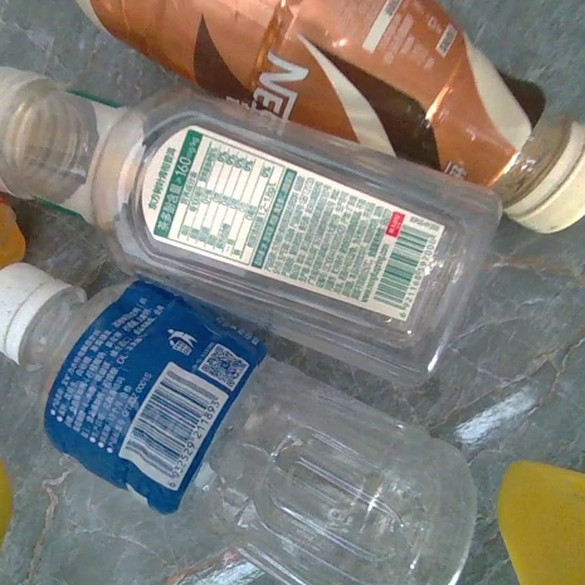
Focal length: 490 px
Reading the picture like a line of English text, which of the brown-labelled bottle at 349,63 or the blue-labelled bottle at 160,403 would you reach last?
The brown-labelled bottle.
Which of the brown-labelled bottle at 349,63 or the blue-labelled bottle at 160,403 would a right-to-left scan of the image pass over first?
The brown-labelled bottle.
